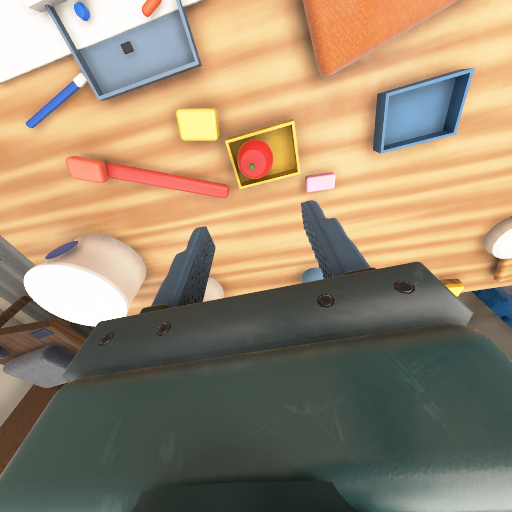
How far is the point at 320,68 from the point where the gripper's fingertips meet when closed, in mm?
279

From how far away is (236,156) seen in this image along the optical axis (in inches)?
14.42

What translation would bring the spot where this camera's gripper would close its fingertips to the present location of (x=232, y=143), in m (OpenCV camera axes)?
(-0.039, -0.170, 0.203)

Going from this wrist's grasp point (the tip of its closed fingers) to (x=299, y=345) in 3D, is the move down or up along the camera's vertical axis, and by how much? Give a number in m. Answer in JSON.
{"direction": "down", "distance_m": 0.044}

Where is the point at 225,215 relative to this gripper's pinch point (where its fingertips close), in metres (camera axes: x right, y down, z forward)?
(-0.064, -0.064, 0.289)

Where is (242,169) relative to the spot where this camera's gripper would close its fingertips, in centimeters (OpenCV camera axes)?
(-2.1, -11.8, 18.4)

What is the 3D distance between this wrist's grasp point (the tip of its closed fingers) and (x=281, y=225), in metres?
0.31

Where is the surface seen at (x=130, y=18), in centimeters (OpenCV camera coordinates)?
(-15.9, -30.2, 26.5)

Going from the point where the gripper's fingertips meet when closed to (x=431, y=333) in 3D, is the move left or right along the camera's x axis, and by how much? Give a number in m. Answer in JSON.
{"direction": "right", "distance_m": 0.038}

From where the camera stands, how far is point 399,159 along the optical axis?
37.1cm

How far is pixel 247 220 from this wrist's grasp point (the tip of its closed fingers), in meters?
0.30

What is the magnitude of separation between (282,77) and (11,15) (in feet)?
1.16

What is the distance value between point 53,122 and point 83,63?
0.12 m

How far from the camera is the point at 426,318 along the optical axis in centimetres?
4.8

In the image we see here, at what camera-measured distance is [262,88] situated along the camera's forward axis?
312 millimetres

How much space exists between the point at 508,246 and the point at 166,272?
77.6 cm

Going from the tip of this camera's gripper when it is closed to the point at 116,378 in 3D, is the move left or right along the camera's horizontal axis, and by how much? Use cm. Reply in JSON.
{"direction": "left", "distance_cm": 3.7}

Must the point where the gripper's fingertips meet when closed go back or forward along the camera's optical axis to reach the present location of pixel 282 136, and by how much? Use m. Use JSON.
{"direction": "forward", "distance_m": 0.196}

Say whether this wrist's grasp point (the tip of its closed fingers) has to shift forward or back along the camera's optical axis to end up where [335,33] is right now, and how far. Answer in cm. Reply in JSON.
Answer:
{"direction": "forward", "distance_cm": 10.2}

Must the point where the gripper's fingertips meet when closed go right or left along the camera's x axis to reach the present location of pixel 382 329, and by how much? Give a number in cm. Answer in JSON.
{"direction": "right", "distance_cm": 3.0}
